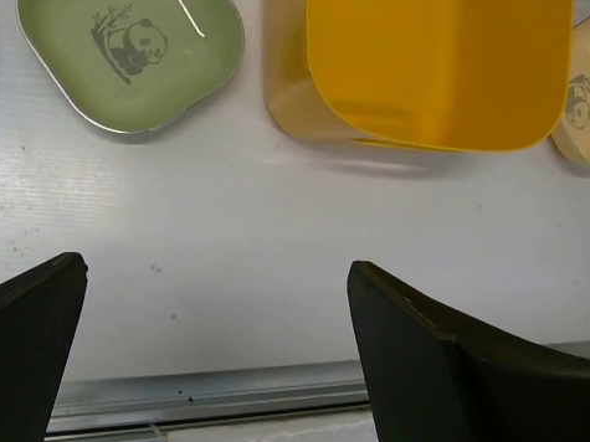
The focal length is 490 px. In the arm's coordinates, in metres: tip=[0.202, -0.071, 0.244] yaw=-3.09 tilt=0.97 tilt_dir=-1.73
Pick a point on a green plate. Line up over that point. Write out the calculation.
Green plate: at (127, 15)
Going straight down, the gripper lands at: (139, 250)
Error right in the image ≈ -0.013 m
Error up in the image ≈ 0.181 m
Image right, in the arm's axes = (cos(yaw), sin(yaw)) = (cos(-3.09), sin(-3.09)) = (-0.999, -0.052)
Image up, in the arm's axes = (-sin(yaw), cos(yaw)) = (0.052, -0.999)
Move = error right * image right + error up * image up = -0.013 * (-0.999, -0.052) + 0.181 * (0.052, -0.999) = (0.022, -0.180) m
New position = tip + move = (0.202, -0.071) + (0.022, -0.180) = (0.224, -0.251) m
Length of the move = sqrt(0.022^2 + (-0.180)^2) = 0.181 m
Lined up before moving (within 0.02 m)? 0.181 >= 0.02, so no
